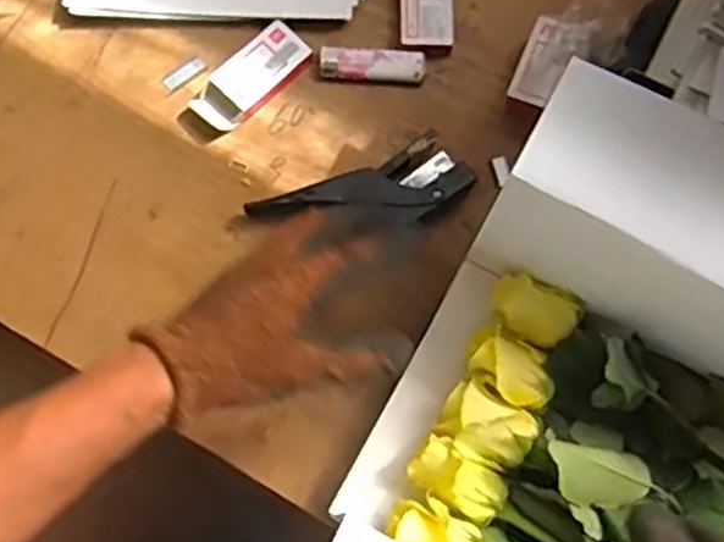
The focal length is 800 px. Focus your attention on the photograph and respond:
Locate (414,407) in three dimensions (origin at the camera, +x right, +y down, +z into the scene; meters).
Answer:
(0.030, 0.083, 0.501)

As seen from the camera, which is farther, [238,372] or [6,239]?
[6,239]

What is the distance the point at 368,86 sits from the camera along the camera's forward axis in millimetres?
580

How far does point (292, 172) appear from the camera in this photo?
22.13 inches

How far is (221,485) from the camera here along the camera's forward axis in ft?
4.428

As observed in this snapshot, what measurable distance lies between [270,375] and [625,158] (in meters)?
0.209

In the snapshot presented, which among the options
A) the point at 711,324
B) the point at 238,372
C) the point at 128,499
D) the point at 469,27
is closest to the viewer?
the point at 238,372

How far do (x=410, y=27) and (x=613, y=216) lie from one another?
0.839 feet

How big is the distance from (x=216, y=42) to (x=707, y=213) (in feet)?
1.185

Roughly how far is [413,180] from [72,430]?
0.280 metres

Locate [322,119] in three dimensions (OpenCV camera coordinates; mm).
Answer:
(-30, -111, 576)

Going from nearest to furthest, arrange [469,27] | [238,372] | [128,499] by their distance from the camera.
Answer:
[238,372], [469,27], [128,499]

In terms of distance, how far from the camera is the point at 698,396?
490mm

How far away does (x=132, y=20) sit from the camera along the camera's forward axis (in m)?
0.584

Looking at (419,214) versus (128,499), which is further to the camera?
(128,499)

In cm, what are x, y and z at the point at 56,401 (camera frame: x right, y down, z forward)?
(-14.8, 6.2, 37.8)

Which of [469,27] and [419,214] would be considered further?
[469,27]

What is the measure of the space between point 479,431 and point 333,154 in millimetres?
225

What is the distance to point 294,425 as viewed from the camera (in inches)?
20.13

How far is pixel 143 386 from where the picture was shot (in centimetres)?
38.3

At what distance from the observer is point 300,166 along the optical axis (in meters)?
0.564

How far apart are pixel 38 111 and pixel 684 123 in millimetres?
430

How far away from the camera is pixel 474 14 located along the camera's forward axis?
1.978 ft
